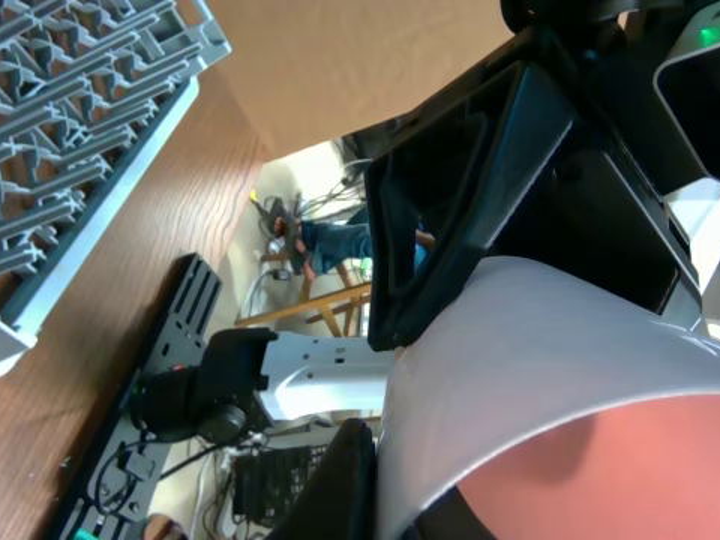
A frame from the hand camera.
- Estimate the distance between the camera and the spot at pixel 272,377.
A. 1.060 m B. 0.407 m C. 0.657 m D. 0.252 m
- B
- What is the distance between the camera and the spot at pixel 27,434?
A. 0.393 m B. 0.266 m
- A
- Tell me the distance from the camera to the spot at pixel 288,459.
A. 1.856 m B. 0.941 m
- A
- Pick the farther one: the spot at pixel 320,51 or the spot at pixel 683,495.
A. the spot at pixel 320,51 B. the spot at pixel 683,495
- A
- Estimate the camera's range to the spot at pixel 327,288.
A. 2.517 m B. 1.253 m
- A
